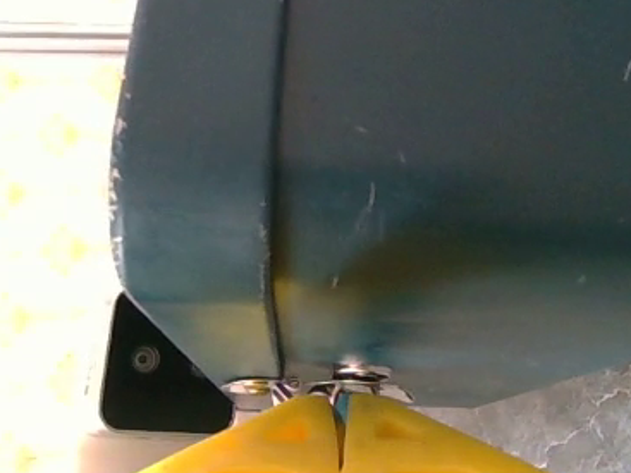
> Quick one: depth of the surface at column 458, row 217 in meters?
~0.063 m
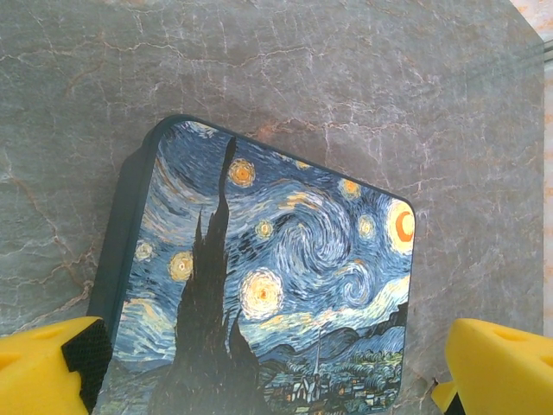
> Quick one: depth of the surface at column 133, row 394 in meters?
~0.121 m
